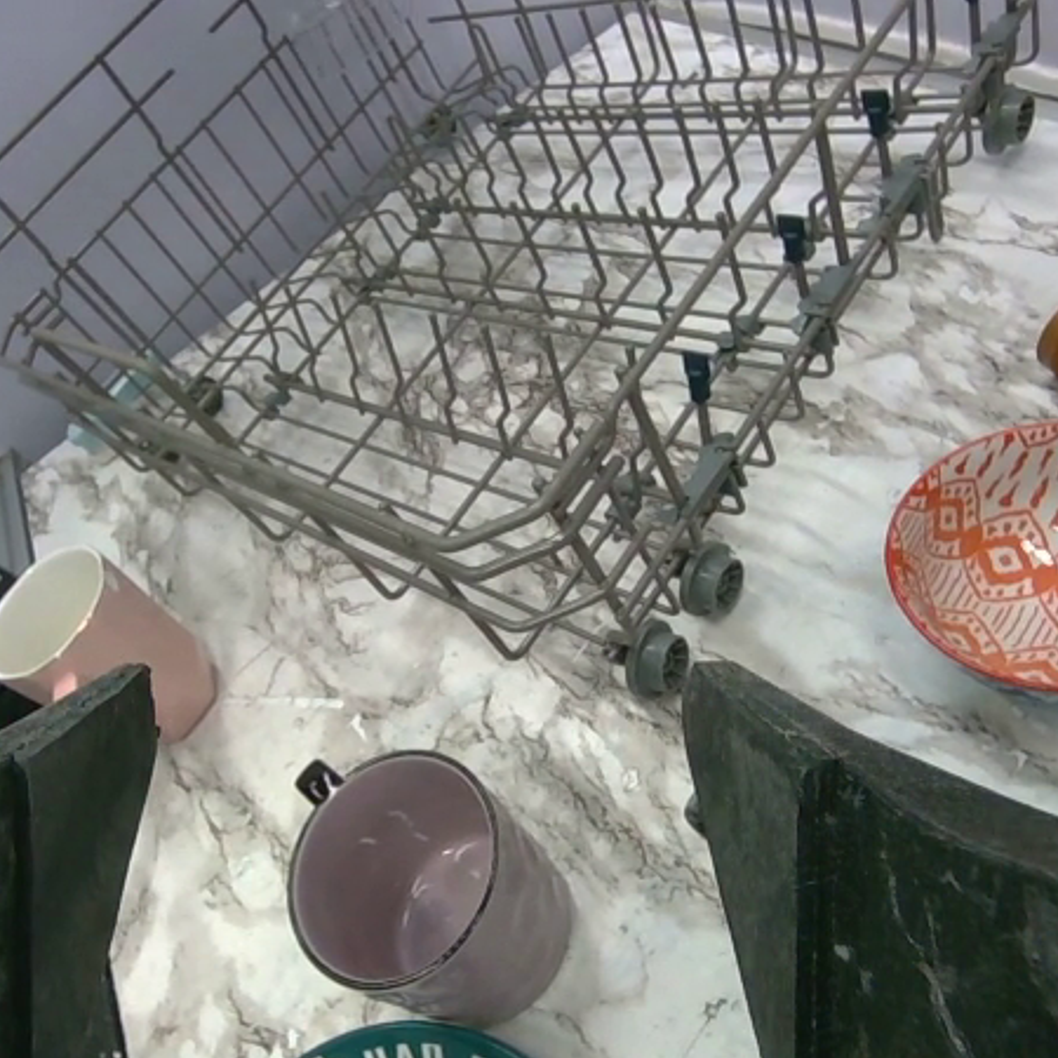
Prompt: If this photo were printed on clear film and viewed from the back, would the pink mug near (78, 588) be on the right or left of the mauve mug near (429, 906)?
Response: right

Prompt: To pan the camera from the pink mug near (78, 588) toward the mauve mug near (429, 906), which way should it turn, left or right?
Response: right

